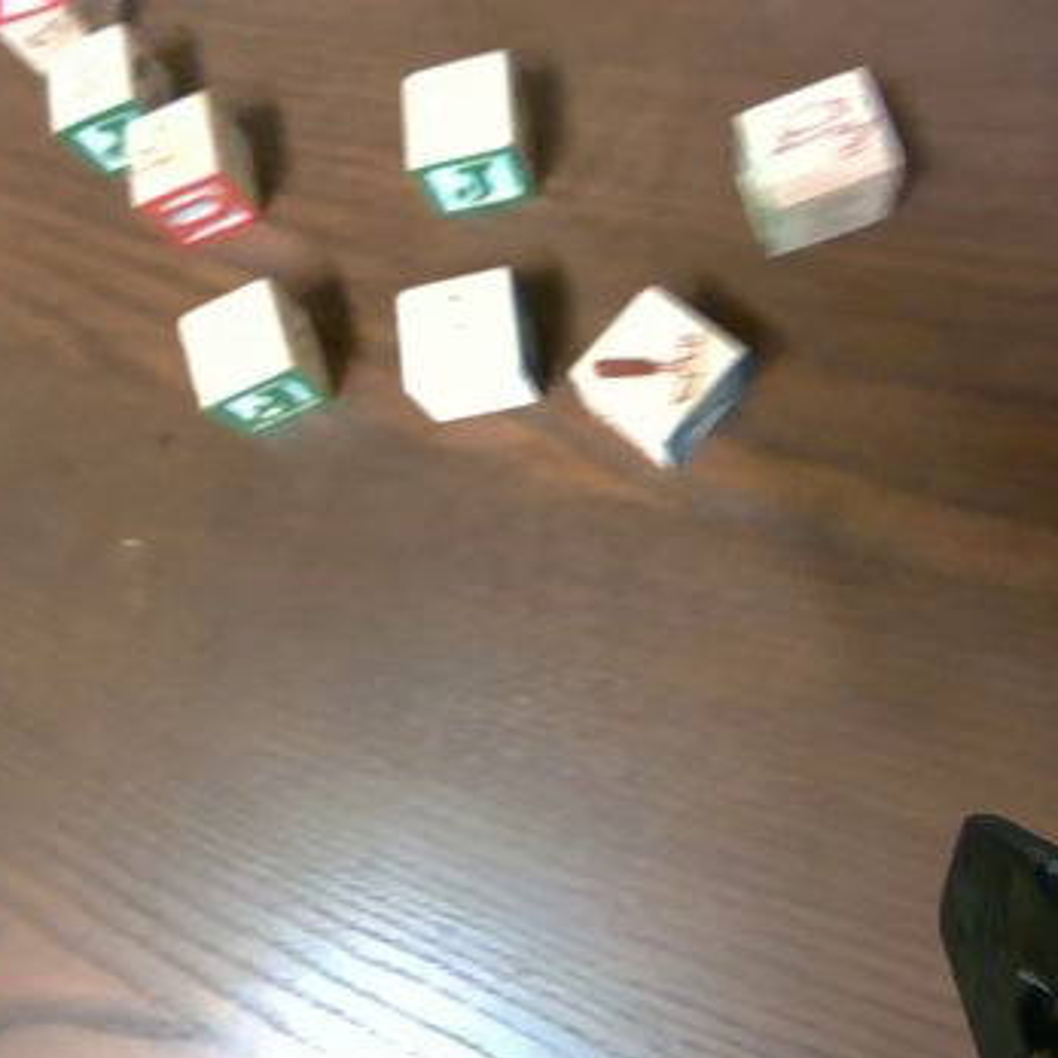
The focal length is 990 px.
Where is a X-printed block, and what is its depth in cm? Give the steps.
Position in the image: (248, 336)
Edge pixels: (223, 296), (282, 423)
Span in pixels = √((282 − 223)² + (423 − 296)²) = 140 px
Physical span ≈ 4.0 cm
Distance = focal length × physical span ÷ span in pixels = 990 × 4.0 ÷ 140 = 28.3 cm
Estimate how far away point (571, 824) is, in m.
0.259
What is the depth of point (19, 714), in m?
0.316
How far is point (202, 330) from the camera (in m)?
0.284
